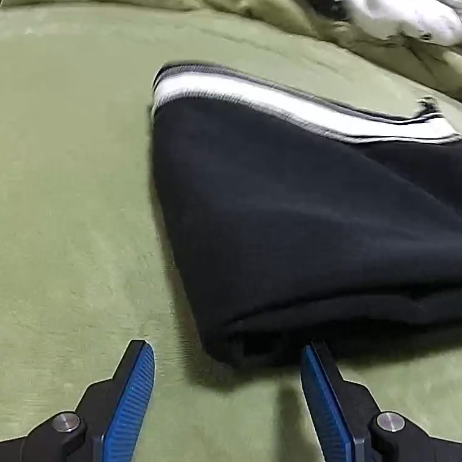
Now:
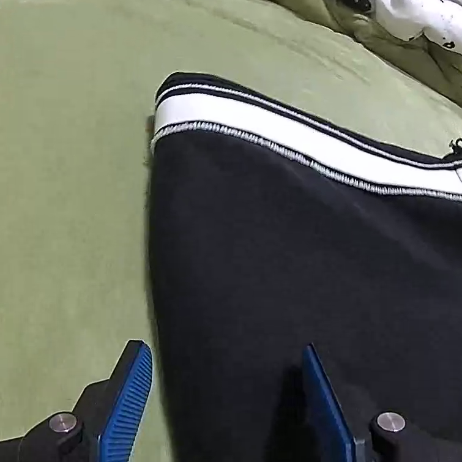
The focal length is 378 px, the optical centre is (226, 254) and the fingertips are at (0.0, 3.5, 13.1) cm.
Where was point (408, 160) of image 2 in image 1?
[382, 118]
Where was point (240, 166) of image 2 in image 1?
[226, 125]
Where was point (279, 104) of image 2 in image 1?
[262, 79]
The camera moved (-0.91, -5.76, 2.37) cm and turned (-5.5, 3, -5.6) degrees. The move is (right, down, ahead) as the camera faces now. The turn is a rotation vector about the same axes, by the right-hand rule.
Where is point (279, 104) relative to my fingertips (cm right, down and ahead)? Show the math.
Same point in image 1: (262, 79)
Lens distortion: too large to triangulate
Depth by eye: about 24.0 cm
Right of the camera: about 3.6 cm
Down from the camera: about -10.1 cm
From the fingertips = (right, down, depth) - fingertips = (3.6, -10.1, 24.0) - (0.0, 3.5, 13.1) = (3.6, -13.6, 10.9) cm
Is that point where the fingertips would close? no
